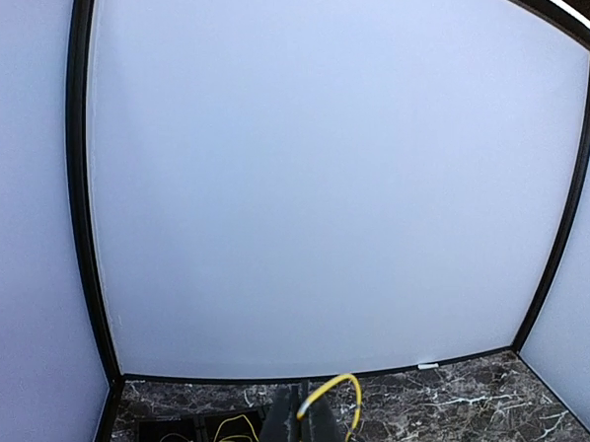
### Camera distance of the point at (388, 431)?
I'd estimate 61.1 cm.

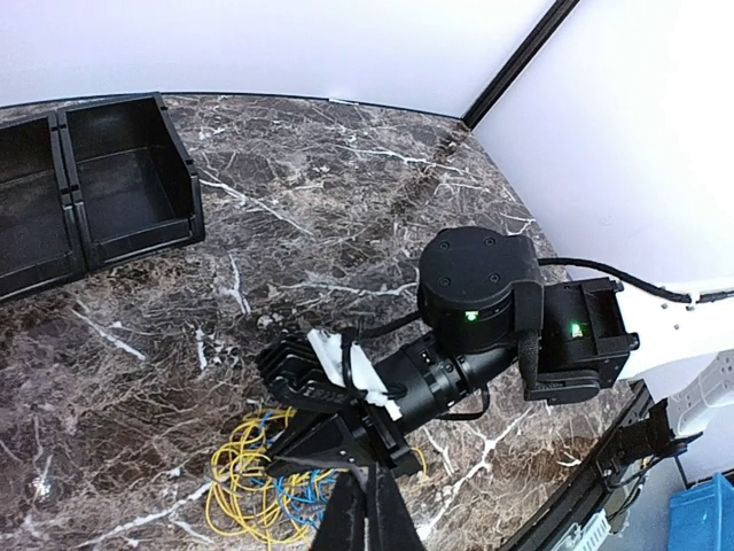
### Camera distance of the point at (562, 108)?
I'd estimate 72.1 cm.

